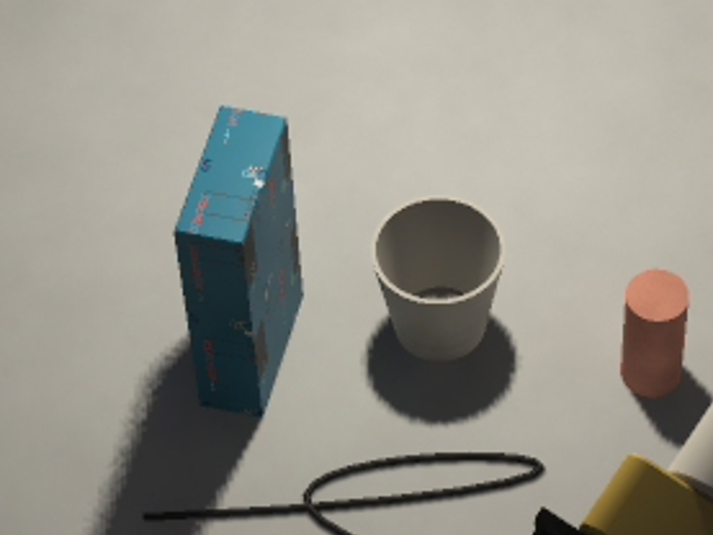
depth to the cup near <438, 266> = 1.76 m
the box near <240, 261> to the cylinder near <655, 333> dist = 0.25 m
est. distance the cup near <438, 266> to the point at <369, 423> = 0.11 m
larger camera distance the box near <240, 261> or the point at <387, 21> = The point at <387, 21>
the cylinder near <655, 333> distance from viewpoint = 1.66 m
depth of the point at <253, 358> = 1.67 m
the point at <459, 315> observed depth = 1.69 m
